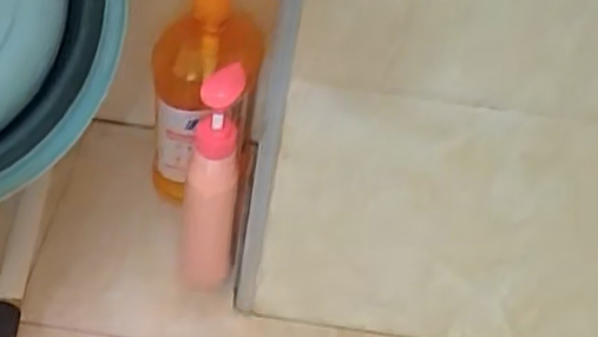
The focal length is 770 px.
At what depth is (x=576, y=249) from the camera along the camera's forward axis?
2.167 feet

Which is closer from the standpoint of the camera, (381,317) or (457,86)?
(457,86)

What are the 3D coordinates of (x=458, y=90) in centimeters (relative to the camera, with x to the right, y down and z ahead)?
(10.9, -5.4, 53.9)

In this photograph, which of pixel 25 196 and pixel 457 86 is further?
pixel 25 196

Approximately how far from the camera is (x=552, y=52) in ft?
1.688

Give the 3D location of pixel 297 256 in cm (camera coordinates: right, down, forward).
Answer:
(-0.2, 7.6, 68.1)

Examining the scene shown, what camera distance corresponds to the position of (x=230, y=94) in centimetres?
63.1

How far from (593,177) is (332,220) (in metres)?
0.202

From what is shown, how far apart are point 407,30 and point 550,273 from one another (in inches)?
11.37

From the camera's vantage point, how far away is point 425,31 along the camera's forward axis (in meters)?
0.507

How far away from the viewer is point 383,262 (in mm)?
678

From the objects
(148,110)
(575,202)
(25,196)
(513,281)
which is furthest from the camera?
(148,110)

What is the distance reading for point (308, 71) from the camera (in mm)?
541

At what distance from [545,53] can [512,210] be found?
157 millimetres

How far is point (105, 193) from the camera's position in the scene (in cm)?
78.8

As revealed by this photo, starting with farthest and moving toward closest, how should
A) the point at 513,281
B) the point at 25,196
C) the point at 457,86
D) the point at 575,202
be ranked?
the point at 25,196, the point at 513,281, the point at 575,202, the point at 457,86

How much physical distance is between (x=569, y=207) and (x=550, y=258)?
6.1cm

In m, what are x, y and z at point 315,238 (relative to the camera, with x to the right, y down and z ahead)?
(0.013, 0.059, 0.662)

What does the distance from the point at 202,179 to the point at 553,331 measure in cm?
34.6

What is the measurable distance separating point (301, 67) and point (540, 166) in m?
0.199

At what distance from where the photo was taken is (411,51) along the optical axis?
518mm

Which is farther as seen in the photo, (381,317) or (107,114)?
(107,114)

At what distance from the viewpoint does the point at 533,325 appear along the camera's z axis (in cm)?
72.7
